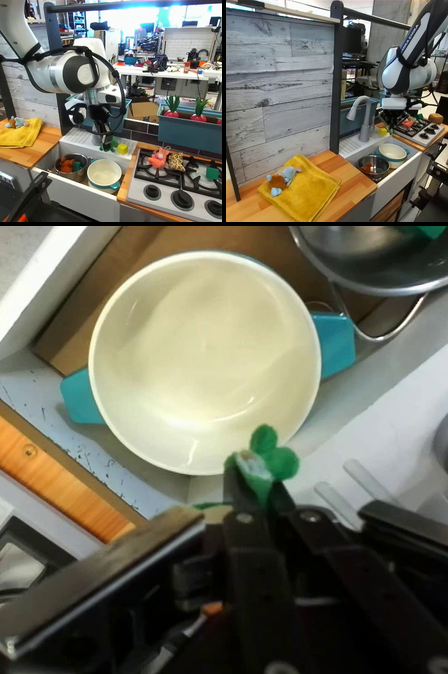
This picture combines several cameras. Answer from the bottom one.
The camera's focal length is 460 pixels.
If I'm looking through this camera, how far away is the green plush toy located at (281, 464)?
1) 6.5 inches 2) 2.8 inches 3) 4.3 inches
1)
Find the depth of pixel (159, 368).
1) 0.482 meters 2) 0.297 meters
2)
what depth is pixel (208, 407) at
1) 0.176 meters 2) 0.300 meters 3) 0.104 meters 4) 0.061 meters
2)
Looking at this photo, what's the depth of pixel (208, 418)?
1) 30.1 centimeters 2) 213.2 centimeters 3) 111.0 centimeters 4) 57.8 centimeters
1)
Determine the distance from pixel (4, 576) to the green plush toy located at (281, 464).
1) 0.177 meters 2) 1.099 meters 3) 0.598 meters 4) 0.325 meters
1)
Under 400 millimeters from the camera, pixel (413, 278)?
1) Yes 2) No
1)
